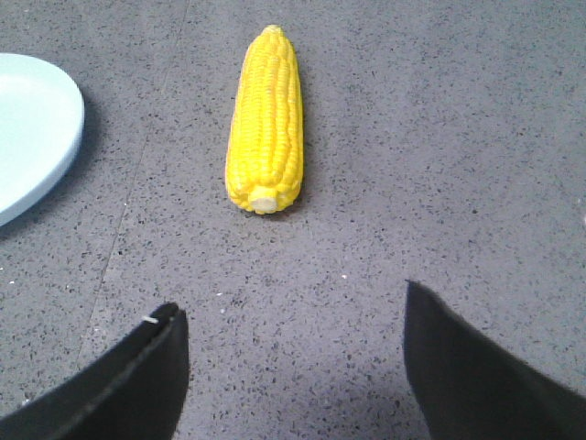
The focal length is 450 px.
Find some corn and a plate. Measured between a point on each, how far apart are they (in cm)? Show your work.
Corn: at (265, 148), depth ≈ 27.8 cm
Plate: at (41, 101), depth ≈ 36.0 cm
Difference in the image plane ≈ 18.8 cm
Depth difference = 36.0 − 27.8 = 8.2 cm
Total distance = √(difference in the image plane² + depth difference²) = √(18.8² + 8.2²) = 20.5 cm
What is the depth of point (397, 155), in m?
0.33
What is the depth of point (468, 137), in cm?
34.4
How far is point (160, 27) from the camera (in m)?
0.42
